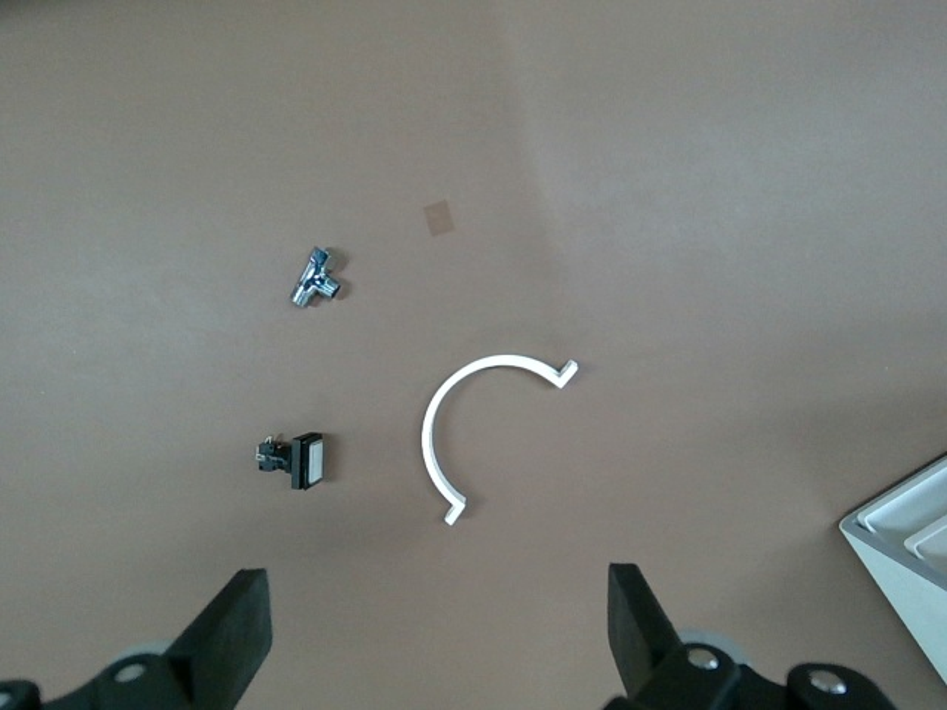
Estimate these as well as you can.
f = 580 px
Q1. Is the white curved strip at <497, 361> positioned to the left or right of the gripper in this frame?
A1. Right

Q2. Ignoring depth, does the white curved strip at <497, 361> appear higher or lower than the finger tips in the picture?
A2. Higher

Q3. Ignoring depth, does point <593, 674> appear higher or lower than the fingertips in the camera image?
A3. Lower

